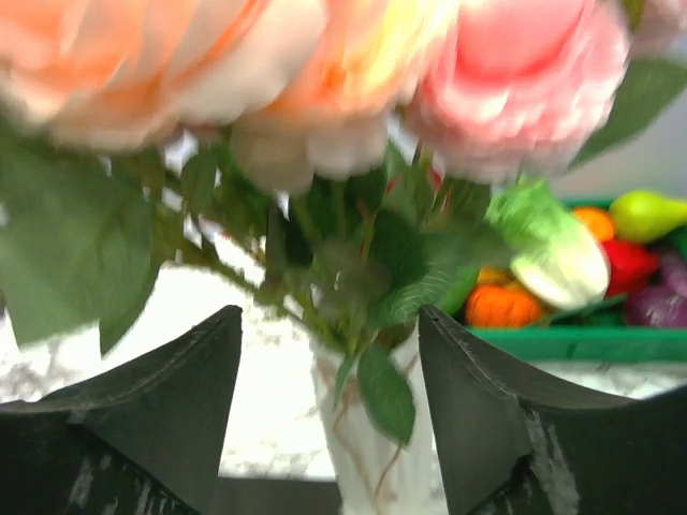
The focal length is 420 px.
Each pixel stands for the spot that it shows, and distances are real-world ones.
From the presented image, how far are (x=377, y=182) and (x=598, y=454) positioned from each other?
127 millimetres

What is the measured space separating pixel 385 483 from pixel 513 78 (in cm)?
25.4

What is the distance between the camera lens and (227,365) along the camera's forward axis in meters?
0.129

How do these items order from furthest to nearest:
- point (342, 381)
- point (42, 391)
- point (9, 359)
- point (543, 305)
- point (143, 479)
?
point (9, 359) → point (42, 391) → point (543, 305) → point (342, 381) → point (143, 479)

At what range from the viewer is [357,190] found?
0.543 ft

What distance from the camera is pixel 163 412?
8.5 cm

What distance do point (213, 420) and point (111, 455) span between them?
5.0cm

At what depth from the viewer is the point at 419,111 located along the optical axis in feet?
0.399

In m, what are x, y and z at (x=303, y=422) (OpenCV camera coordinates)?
(-0.046, 0.174, 0.450)

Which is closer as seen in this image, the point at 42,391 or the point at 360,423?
the point at 360,423

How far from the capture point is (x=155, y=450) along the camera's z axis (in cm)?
8.2

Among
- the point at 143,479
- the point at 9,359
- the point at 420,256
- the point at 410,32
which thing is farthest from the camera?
the point at 9,359

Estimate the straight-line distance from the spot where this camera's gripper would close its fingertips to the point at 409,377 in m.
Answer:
0.110

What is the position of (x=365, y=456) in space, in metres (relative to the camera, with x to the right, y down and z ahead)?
(0.012, 0.123, 0.263)

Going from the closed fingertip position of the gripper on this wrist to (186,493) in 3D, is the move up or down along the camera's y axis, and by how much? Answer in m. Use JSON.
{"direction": "down", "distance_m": 0.034}

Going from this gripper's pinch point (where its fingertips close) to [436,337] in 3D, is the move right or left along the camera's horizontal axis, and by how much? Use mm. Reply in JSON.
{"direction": "right", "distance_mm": 31}

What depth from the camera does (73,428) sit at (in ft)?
0.190

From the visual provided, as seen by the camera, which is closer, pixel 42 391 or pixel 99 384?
pixel 99 384

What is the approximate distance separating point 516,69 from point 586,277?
39.6 cm

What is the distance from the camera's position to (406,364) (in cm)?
22.9

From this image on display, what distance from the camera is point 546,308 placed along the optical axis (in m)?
0.462

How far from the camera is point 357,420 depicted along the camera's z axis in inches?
9.54

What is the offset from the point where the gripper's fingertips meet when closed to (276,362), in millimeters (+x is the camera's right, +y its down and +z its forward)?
(-80, 106, 366)

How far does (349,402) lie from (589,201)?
1.699 ft

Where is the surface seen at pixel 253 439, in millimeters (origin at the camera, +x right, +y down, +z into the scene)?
(-98, 189, 442)

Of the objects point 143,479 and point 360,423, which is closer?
point 143,479

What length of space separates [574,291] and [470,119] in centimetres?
39.6
